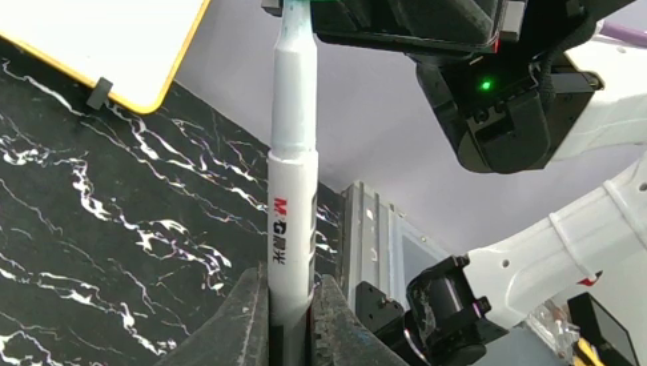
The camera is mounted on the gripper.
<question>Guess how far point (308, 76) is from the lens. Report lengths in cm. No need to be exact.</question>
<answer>about 11 cm</answer>
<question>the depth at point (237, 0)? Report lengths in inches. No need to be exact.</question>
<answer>about 26 in</answer>
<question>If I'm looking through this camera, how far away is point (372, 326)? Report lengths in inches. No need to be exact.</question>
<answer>about 24 in</answer>
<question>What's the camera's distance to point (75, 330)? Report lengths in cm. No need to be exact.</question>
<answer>about 39 cm</answer>
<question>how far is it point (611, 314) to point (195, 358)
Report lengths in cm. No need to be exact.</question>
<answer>about 298 cm</answer>
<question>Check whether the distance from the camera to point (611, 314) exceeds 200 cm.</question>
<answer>yes</answer>
